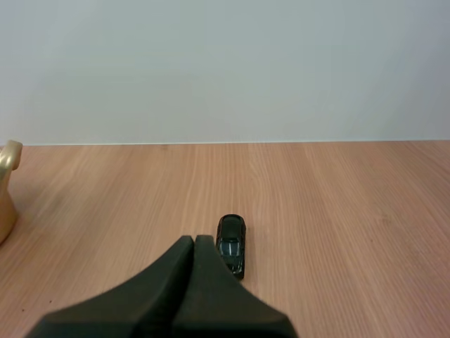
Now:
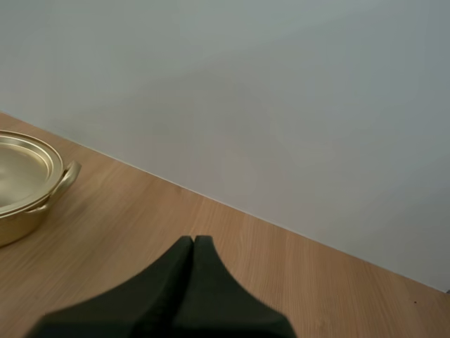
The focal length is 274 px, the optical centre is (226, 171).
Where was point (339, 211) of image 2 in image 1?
[353, 92]
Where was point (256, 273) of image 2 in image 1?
[284, 194]
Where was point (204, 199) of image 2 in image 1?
[196, 146]
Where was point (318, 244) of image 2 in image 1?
[343, 144]
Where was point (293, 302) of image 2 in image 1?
[340, 207]
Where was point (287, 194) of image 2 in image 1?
[285, 99]
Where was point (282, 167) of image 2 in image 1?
[265, 66]
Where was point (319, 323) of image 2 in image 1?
[380, 217]
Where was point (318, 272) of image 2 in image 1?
[355, 169]
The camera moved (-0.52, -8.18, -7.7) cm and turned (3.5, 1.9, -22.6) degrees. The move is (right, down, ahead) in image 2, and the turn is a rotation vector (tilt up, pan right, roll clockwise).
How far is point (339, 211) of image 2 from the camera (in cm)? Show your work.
In image 1: (353, 92)
Lens distortion: small
Corrected for the turn = (353, 92) rotated by (-3.5, -1.9, 22.6) degrees = (358, 162)
Shift in y = 162 − 211 = -49 px
Pixels from centre = 162 − 171 = -9 px
Depth = (focal length × move down − pixels from centre × move ahead) ÷ shift = (274 × (-8.18) − (-9) × (-7.7)) ÷ (-49) = (-2241.32 − 69.3) ÷ (-49) = -2310.62 ÷ (-49) = 47.2 cm
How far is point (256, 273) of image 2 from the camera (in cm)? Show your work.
In image 1: (284, 194)
Lens distortion: small
Corrected for the turn = (284, 194) rotated by (-3.5, -1.9, 22.6) degrees = (259, 229)
Shift in y = 229 − 273 = -44 px
Pixels from centre = 229 − 171 = 58 px
Depth = (focal length × move down − pixels from centre × move ahead) ÷ shift = (274 × (-8.18) − 58 × (-7.7)) ÷ (-44) = (-2241.32 − (-446.6)) ÷ (-44) = -1794.72 ÷ (-44) = 40.8 cm
